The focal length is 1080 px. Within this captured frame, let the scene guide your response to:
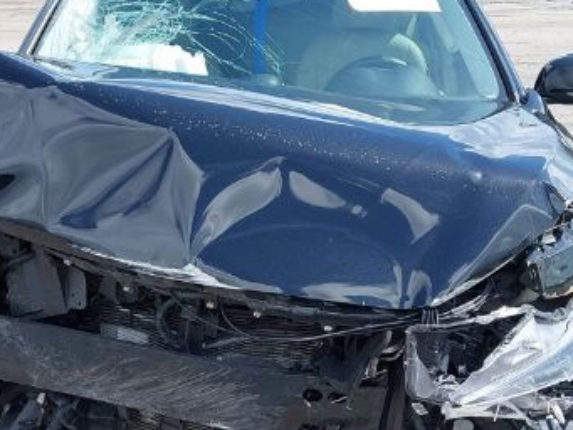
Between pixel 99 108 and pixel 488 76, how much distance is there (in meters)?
1.56

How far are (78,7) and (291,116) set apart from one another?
5.76ft

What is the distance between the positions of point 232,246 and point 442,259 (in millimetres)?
465

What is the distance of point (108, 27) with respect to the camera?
400 cm

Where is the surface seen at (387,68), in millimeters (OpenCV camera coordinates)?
(333, -486, 3699)

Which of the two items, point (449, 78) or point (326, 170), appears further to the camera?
point (449, 78)

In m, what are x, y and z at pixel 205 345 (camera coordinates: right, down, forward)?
(-0.19, 0.31, 2.56)

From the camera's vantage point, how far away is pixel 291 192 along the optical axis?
249cm

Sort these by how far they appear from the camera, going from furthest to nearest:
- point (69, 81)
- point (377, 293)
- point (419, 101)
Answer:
point (419, 101)
point (69, 81)
point (377, 293)

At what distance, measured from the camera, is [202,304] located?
8.49 ft

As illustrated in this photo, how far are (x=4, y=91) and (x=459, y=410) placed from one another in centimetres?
138

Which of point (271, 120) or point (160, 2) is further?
point (160, 2)

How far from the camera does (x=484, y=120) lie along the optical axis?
319 cm

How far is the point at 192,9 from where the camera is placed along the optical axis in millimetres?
3949

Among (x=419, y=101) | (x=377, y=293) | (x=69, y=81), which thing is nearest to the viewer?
(x=377, y=293)

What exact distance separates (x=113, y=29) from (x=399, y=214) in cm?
189

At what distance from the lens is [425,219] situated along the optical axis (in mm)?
2451

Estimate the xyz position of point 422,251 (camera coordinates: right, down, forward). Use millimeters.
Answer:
(298, 81, 2413)

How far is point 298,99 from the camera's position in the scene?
3035mm

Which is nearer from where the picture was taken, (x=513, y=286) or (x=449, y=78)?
(x=513, y=286)

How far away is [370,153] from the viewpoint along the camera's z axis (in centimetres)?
255

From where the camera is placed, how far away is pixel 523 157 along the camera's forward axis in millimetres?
2695

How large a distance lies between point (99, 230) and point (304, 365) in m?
0.57
